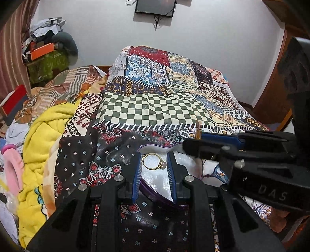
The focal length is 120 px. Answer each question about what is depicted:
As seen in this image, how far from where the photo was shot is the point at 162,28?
3.348 feet

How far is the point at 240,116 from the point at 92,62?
1.60 meters

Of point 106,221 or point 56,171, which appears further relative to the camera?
point 56,171

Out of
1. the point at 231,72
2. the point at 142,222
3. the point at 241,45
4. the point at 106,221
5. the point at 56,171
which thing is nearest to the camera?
the point at 106,221

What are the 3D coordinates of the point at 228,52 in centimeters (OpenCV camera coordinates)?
(98.9, -98.3, 117.8)

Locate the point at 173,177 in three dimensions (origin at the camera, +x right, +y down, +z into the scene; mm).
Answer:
(13, 38, 82)

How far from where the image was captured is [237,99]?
174.3cm

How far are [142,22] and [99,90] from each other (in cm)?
112.2

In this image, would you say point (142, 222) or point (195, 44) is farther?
point (195, 44)

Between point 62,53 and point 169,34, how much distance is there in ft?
4.20

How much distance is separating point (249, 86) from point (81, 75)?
235.0 cm

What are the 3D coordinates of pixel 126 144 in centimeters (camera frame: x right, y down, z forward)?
(-4.8, 3.2, 19.8)

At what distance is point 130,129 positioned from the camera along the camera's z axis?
221mm

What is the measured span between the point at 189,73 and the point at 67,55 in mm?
1489

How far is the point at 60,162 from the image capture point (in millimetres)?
160

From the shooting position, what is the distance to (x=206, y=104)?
0.32 m

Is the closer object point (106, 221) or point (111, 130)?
point (106, 221)

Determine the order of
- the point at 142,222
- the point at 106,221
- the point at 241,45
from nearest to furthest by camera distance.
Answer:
the point at 106,221
the point at 142,222
the point at 241,45

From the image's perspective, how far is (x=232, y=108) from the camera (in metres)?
0.52

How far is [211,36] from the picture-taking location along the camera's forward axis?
105.0 centimetres

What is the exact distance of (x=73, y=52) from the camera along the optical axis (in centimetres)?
103.4

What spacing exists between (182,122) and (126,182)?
7.07 inches

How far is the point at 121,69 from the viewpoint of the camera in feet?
1.57
